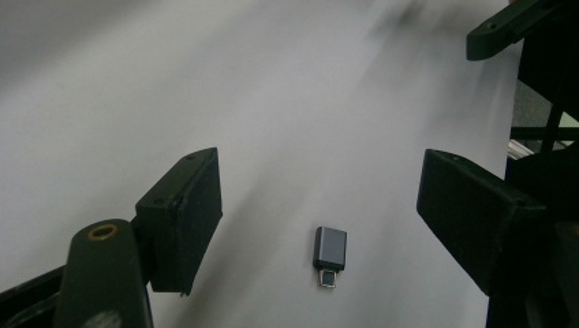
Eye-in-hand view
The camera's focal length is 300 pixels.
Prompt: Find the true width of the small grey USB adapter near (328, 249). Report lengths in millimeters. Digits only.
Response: 15

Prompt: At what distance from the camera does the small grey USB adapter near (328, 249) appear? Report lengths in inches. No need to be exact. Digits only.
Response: 5

